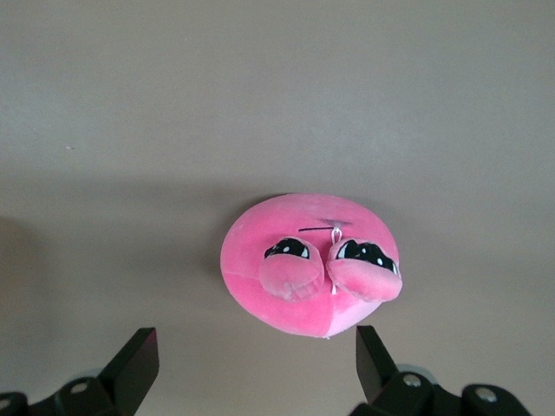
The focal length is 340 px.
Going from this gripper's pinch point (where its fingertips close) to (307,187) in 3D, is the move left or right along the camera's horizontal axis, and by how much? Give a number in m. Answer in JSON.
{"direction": "right", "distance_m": 0.045}

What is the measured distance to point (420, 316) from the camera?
443 mm

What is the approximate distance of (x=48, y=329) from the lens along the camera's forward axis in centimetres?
44.8

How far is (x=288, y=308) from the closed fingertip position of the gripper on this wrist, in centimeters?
13.6

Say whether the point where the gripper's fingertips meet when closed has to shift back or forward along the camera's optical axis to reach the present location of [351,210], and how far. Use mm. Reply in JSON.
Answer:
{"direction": "forward", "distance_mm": 175}

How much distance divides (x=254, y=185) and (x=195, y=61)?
0.163 meters

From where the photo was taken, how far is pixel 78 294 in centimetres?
44.0

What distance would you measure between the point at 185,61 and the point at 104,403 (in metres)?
0.383

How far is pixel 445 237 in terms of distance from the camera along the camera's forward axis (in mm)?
426

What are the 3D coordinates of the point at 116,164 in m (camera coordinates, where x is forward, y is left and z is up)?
(0.413, 0.202, 0.056)

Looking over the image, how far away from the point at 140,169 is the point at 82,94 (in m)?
0.111

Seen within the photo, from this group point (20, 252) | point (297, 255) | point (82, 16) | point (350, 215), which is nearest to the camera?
point (297, 255)

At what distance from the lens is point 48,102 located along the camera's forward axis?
402mm

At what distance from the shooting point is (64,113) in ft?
1.326

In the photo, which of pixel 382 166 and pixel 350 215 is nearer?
pixel 350 215

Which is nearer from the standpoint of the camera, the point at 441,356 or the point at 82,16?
the point at 82,16

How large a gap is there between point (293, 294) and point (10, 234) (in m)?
0.406

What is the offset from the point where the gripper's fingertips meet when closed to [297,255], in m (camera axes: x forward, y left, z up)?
(0.085, -0.024, 0.026)

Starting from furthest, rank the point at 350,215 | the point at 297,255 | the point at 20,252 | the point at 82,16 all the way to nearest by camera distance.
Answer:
1. the point at 20,252
2. the point at 82,16
3. the point at 350,215
4. the point at 297,255

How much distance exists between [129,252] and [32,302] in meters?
0.152

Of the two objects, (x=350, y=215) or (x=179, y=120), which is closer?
(x=350, y=215)

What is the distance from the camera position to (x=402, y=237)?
1.398ft

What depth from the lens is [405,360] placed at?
1.486 feet

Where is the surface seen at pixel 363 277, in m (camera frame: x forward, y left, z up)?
(0.244, -0.061, -0.050)

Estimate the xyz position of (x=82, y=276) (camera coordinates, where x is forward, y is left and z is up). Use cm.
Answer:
(43.6, 25.8, -8.7)

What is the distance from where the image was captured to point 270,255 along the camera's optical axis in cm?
25.6

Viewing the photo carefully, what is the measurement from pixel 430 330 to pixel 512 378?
0.138 metres
